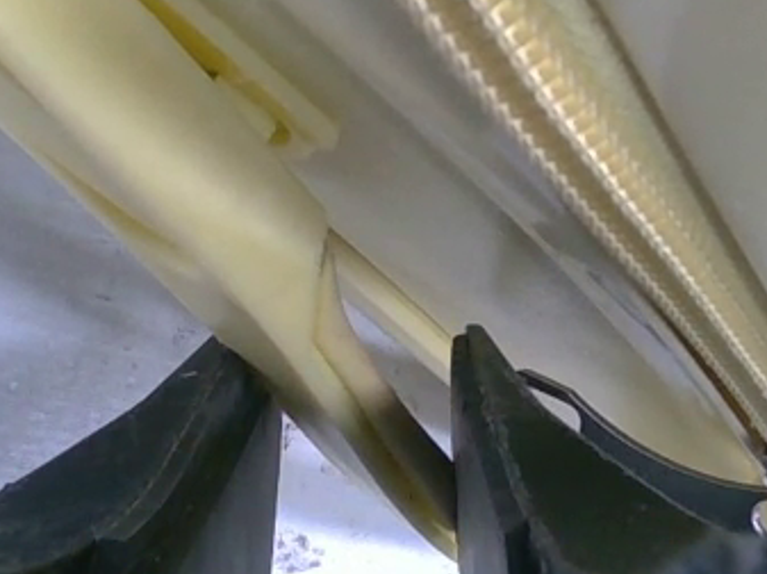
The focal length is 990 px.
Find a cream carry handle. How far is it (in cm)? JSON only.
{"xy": [114, 103], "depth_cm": 9.2}
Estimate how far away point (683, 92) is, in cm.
9.2
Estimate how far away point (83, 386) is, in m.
0.18
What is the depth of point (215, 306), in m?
0.11
